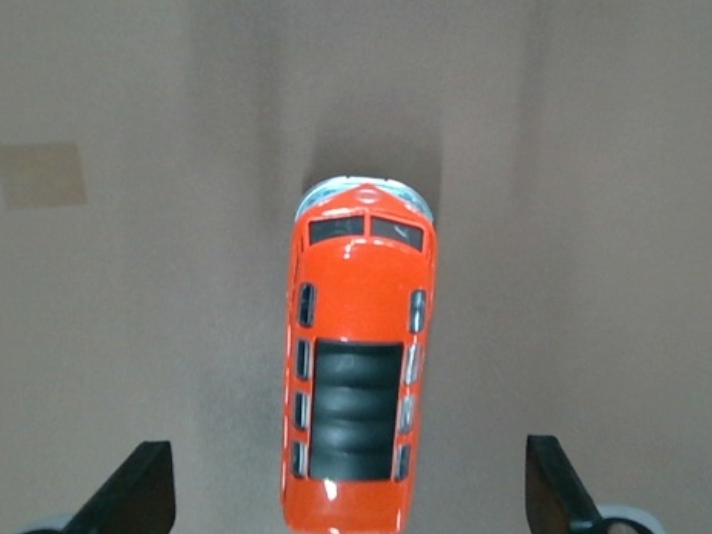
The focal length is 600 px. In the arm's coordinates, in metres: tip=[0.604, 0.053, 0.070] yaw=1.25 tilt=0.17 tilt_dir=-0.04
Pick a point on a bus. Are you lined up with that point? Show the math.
Bus: at (356, 373)
Spot straight below the gripper: (354, 404)
Error right in the picture ≈ 0.001 m
Error up in the picture ≈ 0.010 m
Picture right, in the arm's axes = (cos(yaw), sin(yaw)) = (cos(1.25), sin(1.25)) = (0.315, 0.949)
Picture up, in the arm's axes = (-sin(yaw), cos(yaw)) = (-0.949, 0.315)
Move = error right · picture right + error up · picture up = 0.001 · (0.315, 0.949) + 0.010 · (-0.949, 0.315) = (-0.009, 0.004) m
Goal = tip + move = (0.604, 0.053) + (-0.009, 0.004) = (0.595, 0.057) m
Distance to move = √((-0.009)² + 0.004²) = 0.010 m
Lined up (within 0.02 m)? 0.010 < 0.02, so yes
